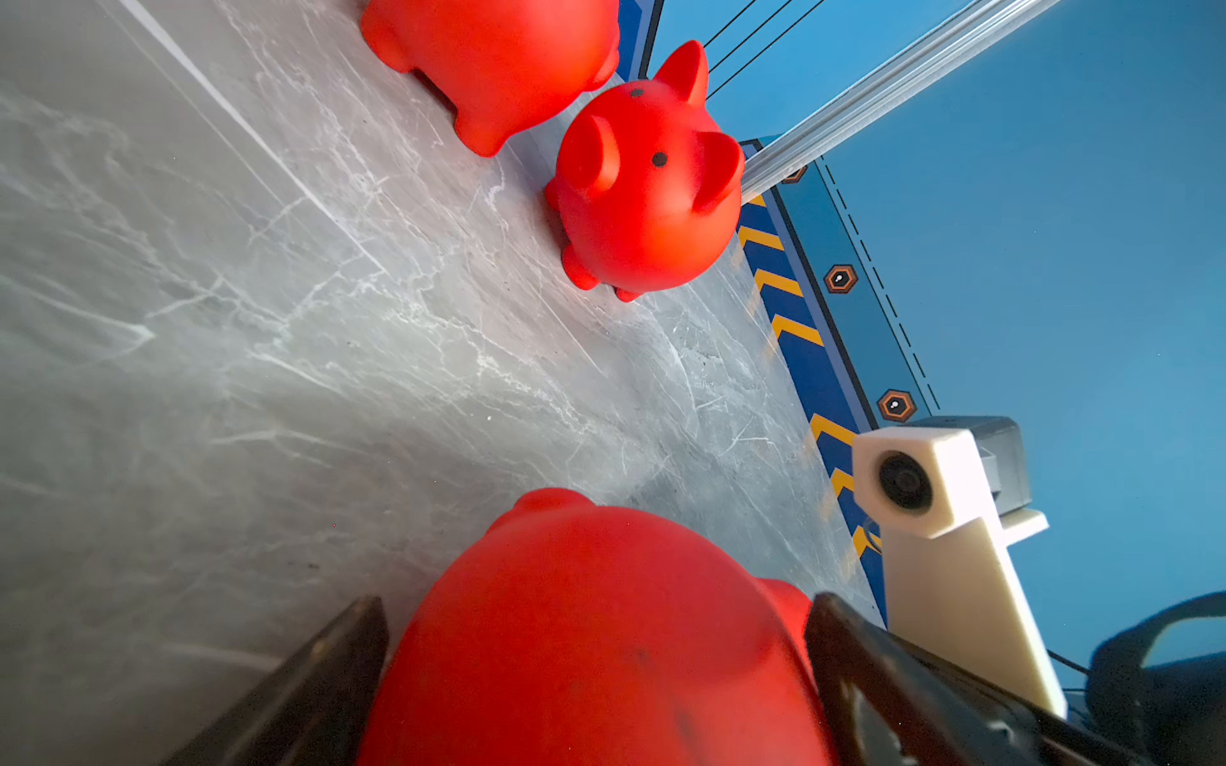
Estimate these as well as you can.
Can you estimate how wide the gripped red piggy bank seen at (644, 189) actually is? about 9.3 cm
